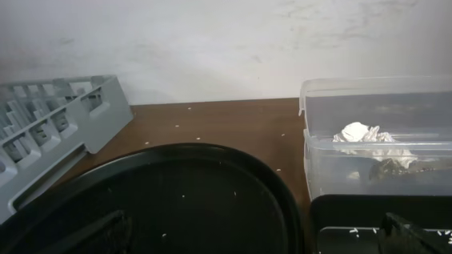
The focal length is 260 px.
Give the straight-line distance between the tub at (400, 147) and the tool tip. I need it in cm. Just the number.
20.8
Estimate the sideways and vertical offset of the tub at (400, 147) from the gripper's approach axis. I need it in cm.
right: 13.9 and down: 4.6
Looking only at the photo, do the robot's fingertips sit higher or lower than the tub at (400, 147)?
lower
